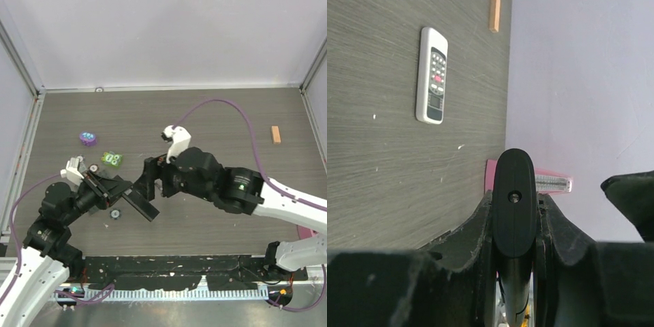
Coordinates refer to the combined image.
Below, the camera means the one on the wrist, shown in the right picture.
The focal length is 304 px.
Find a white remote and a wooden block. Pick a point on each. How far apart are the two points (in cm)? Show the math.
White remote: at (431, 75), depth ≈ 42.6 cm
Wooden block: at (495, 12), depth ≈ 67.0 cm
Difference in the image plane ≈ 21.7 cm
Depth difference = 67.0 - 42.6 = 24.4 cm
Straight-line distance = √(difference in the image plane² + depth difference²) = √(21.7² + 24.4²) = 32.7 cm
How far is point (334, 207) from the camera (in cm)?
30.1
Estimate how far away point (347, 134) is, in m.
0.312
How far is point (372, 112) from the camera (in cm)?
34.3
